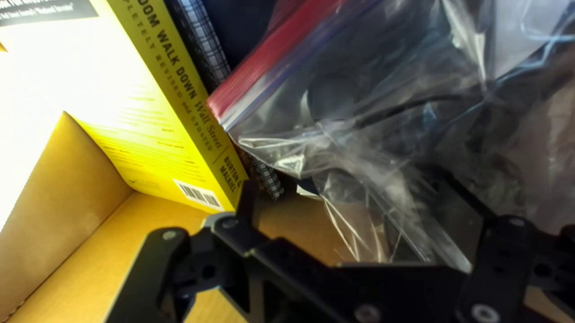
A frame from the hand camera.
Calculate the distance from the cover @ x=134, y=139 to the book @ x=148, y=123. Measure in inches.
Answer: Measured point to point, the cover @ x=134, y=139 and the book @ x=148, y=123 are 1.7 in apart.
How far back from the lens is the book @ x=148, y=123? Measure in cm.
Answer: From the lens, the book @ x=148, y=123 is about 24.4 cm away.
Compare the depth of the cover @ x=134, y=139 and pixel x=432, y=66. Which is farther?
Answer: Between pixel x=432, y=66 and the cover @ x=134, y=139, the one that lies farther from the camera is the cover @ x=134, y=139.
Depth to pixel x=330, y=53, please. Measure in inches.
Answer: Pixel x=330, y=53 lies at roughly 6.5 in from the camera.
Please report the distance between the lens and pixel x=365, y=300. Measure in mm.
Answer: Along the camera's viewing axis, pixel x=365, y=300 is 73 mm out.
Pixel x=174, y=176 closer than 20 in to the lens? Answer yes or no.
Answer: yes
